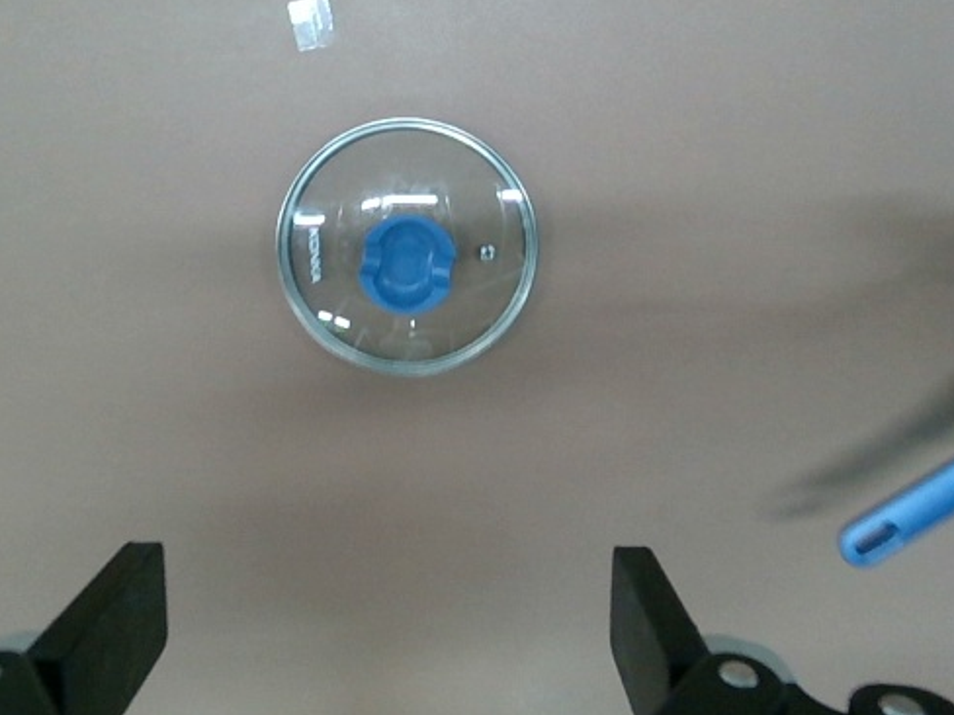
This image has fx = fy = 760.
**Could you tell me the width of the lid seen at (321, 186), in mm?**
Something like 173 mm.

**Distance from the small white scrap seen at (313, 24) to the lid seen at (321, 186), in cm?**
Around 10.0 cm, point to point.

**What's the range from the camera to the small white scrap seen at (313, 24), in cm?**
Roughly 46.5 cm from the viewpoint.

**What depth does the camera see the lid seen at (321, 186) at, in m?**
It's roughly 0.491 m from the lens.

